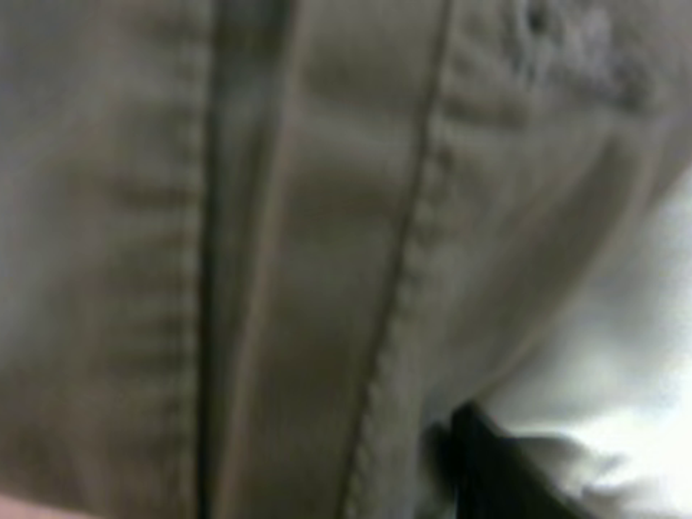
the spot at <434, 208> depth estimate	10.3 centimetres.
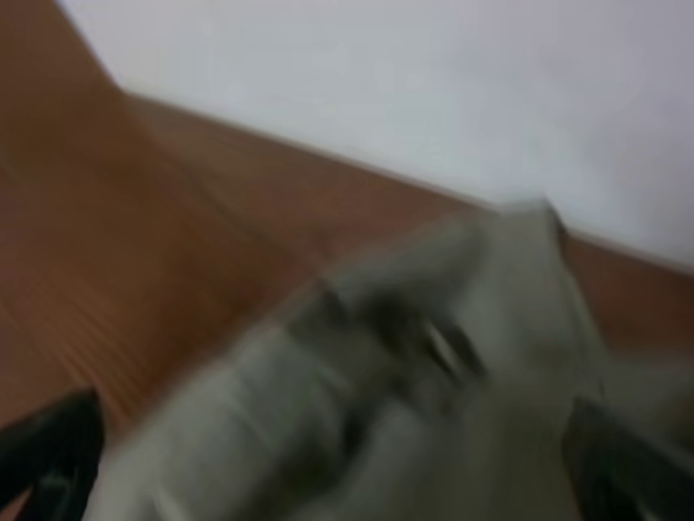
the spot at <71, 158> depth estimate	66.4 centimetres.
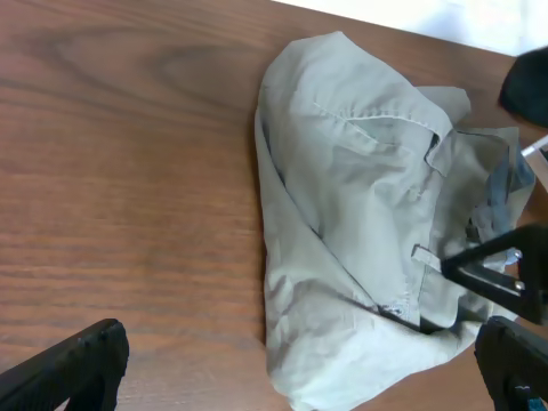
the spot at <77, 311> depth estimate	28.4 centimetres.
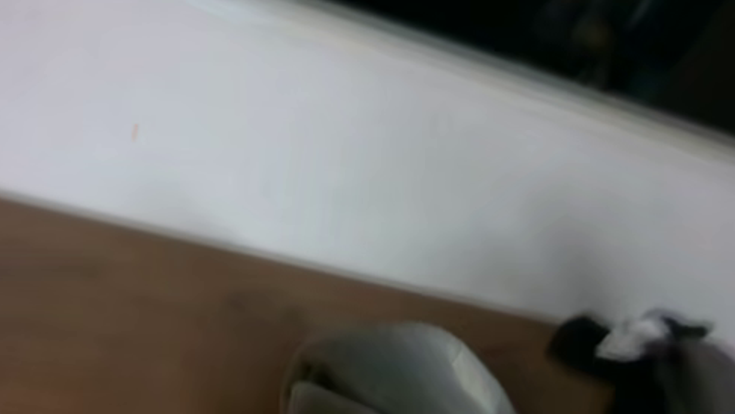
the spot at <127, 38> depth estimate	57.7 centimetres.
